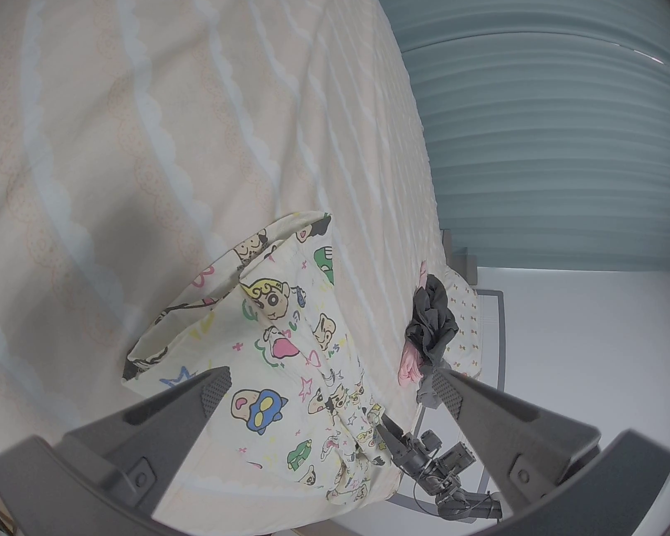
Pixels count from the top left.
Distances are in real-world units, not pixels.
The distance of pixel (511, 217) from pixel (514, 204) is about 122 millimeters.
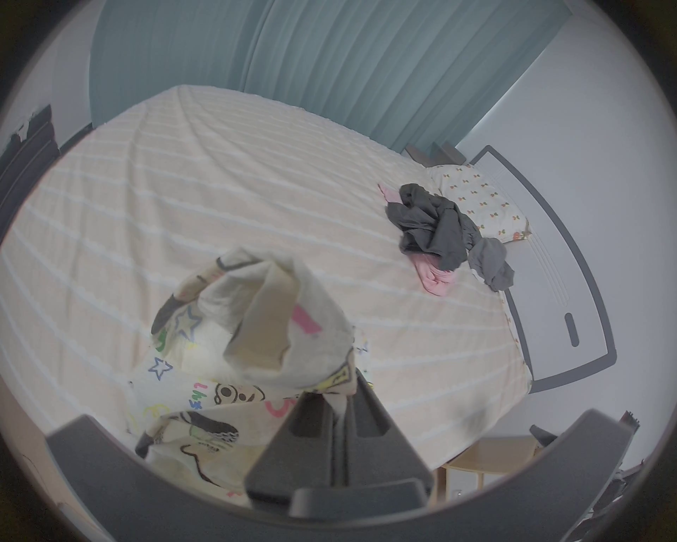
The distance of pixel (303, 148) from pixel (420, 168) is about 850 millimeters.
